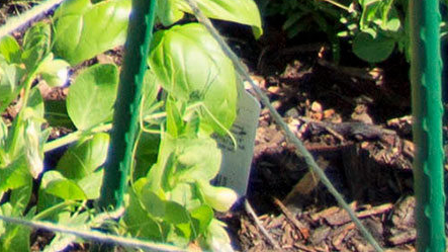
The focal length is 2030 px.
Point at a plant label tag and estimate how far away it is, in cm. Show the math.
Position in the image: (240, 144)
Opposite edges: (234, 192), (249, 92)
Apparent size = sqrt((249 - 234)^2 + (192 - 92)^2) = 101 px
Physical size: about 5.2 cm
Depth = focal length * physical size / apparent size = 2030 * 5.2 / 101 = 104.5 cm
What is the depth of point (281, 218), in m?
1.10
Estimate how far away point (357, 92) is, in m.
1.18
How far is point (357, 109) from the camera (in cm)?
117.0
